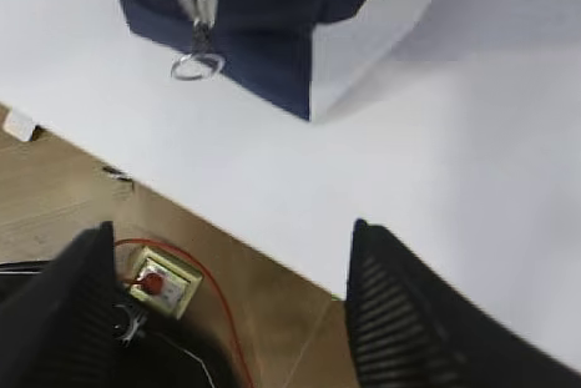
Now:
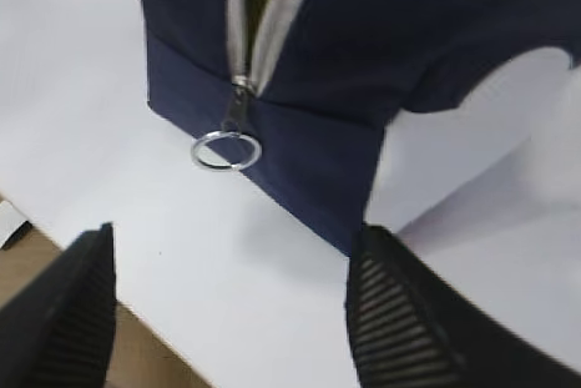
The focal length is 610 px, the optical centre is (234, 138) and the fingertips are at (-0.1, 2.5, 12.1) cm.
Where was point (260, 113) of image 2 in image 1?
[216, 38]
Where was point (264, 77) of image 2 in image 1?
[212, 18]
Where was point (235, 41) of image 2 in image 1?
out of view
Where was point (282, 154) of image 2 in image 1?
[240, 61]
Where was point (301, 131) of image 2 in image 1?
[249, 46]
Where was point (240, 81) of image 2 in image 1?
[194, 21]
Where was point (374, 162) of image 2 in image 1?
[309, 59]
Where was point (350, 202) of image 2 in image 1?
[298, 87]
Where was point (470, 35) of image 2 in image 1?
out of view
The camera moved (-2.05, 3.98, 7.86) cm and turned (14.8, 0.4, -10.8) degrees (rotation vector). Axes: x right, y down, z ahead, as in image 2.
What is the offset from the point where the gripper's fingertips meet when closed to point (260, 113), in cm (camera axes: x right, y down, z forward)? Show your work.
Same point in image 1: (216, 38)
Lens distortion: small
With the camera's turn undone = (216, 38) rotated by (-14.8, -0.4, 10.8) degrees = (216, 194)
Disparity in y = 194 - 113 = 81 px
Pixels from centre = 194 - 138 = 56 px
Depth = (focal length * move down - pixels from centre * move ahead) / disparity = (610 * 3.98 - 56 * 7.86) / 81 = (2427.8 - 440.16) / 81 = 1987.64 / 81 = 24.5 cm
Right of the camera = (x - centre x) * depth / focal length = (260 - 234) * 24.5 / 610 = 1.0 cm
Down from the camera = (y - centre y) * depth / focal length = (113 - 138) * 24.5 / 610 = -1.0 cm
Offset = (right, down, depth) - fingertips = (1.0, -1.0, 24.5) - (-0.1, 2.5, 12.1) = (1.1, -3.5, 12.4) cm
Between the fingers? no
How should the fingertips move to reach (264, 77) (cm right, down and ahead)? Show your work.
Same point in image 1: (212, 18)
Lens distortion: small
With the camera's turn undone = (212, 18) rotated by (-14.8, -0.4, 10.8) degrees = (216, 174)
Disparity in y = 174 - 77 = 97 px
Pixels from centre = 174 - 138 = 36 px
Depth = (focal length * move down - pixels from centre * move ahead) / disparity = (610 * 3.98 - 36 * 7.86) / 97 = (2427.8 - 282.96) / 97 = 2144.84 / 97 = 22.1 cm
Right of the camera = (x - centre x) * depth / focal length = (264 - 234) * 22.1 / 610 = 1.1 cm
Down from the camera = (y - centre y) * depth / focal length = (77 - 138) * 22.1 / 610 = -2.2 cm
Offset = (right, down, depth) - fingertips = (1.1, -2.2, 22.1) - (-0.1, 2.5, 12.1) = (1.2, -4.7, 10.0) cm
Between the fingers? no
